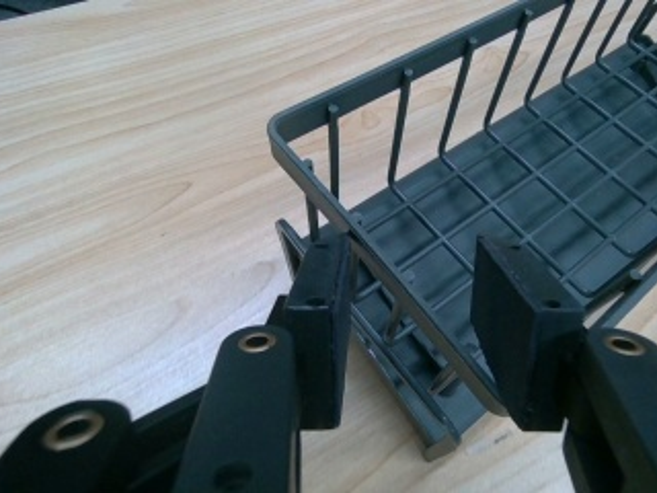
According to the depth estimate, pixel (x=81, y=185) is 237 mm from the camera.
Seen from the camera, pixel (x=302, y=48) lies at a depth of 288 mm.
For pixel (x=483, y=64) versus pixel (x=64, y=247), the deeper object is pixel (x=483, y=64).
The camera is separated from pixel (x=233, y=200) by 231 mm.
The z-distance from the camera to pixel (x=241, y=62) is 281 mm.
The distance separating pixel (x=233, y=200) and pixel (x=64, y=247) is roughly 80 mm.
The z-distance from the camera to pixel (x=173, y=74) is 276 mm.
